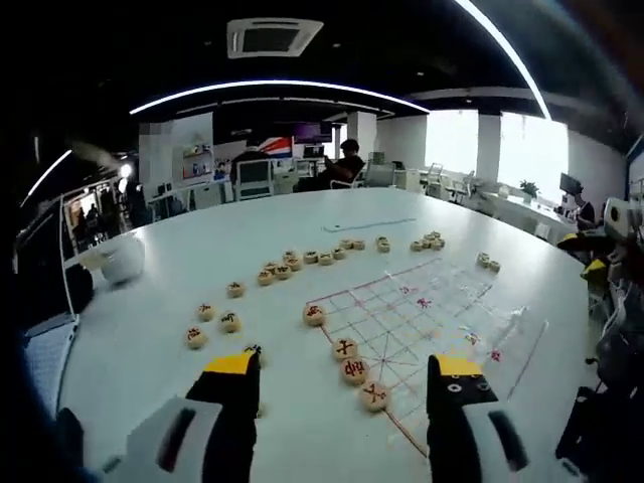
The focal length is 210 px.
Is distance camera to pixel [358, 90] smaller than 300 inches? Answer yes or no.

Yes.

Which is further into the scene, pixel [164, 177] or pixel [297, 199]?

Pixel [164, 177] is further away.

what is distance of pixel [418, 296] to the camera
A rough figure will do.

It's 11 inches away.

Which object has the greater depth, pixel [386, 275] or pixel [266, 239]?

Pixel [266, 239], by depth.

